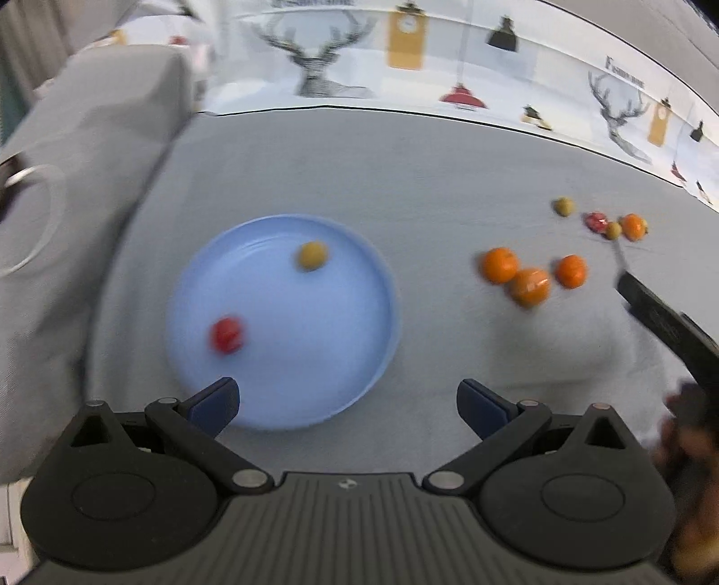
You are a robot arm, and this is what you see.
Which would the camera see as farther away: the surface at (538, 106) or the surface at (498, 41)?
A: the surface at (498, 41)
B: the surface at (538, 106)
B
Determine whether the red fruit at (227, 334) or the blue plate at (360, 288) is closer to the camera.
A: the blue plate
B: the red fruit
B
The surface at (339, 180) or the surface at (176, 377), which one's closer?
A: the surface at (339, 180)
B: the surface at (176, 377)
B
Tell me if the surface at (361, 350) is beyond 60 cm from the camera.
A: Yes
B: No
B
